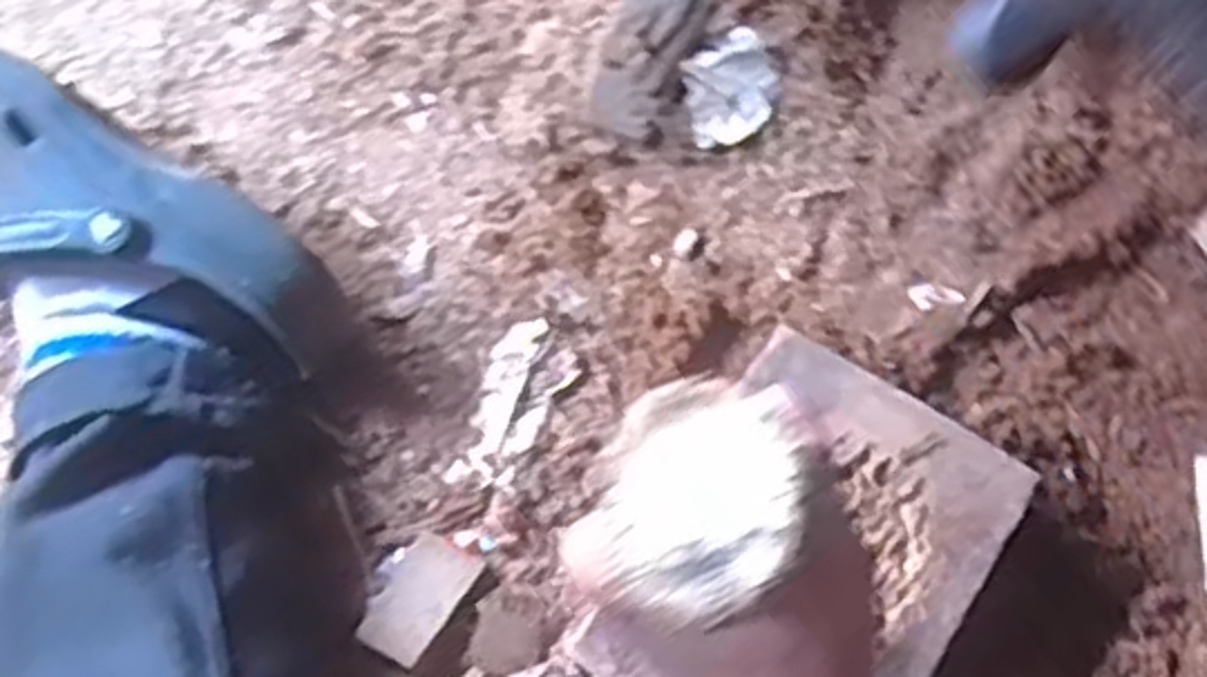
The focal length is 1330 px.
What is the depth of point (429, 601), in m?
0.632
